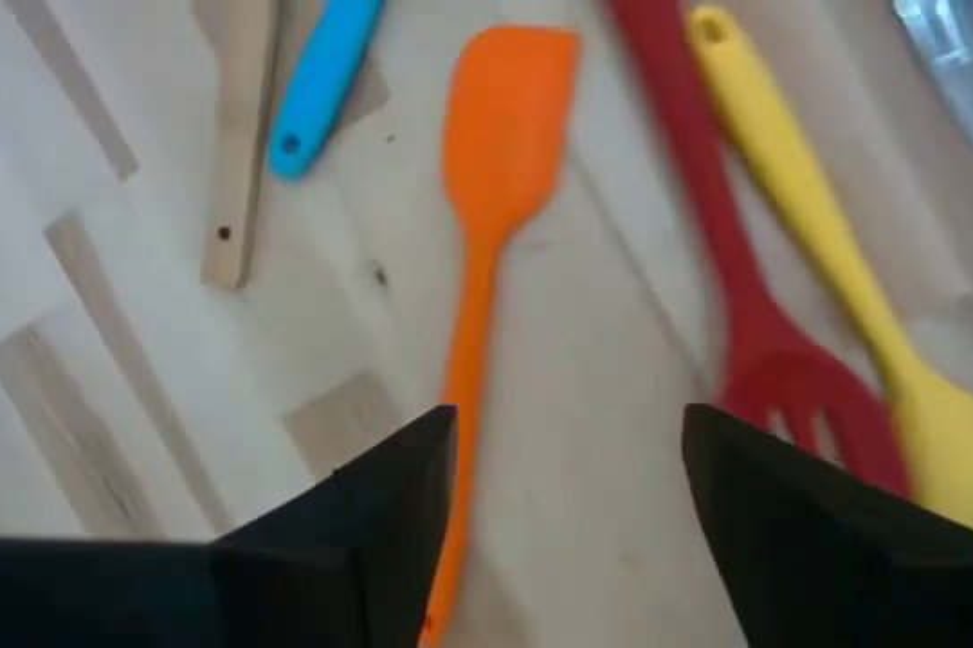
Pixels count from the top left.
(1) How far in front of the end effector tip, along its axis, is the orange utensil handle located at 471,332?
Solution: ~8.3cm
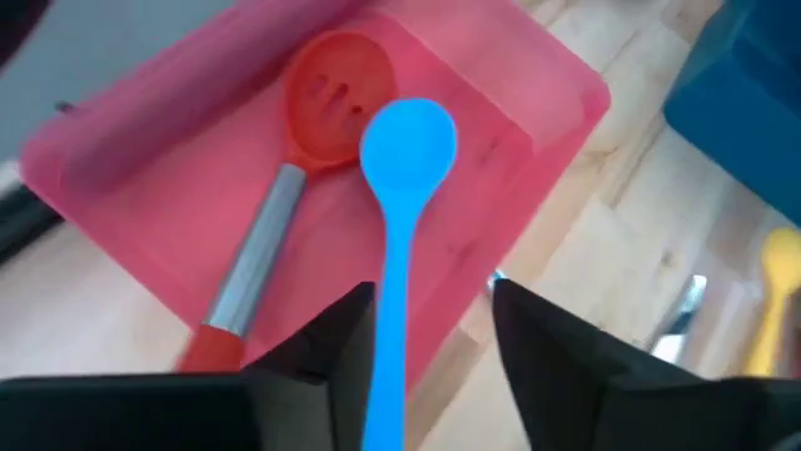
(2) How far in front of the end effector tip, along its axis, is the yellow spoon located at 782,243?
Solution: ~20.8cm
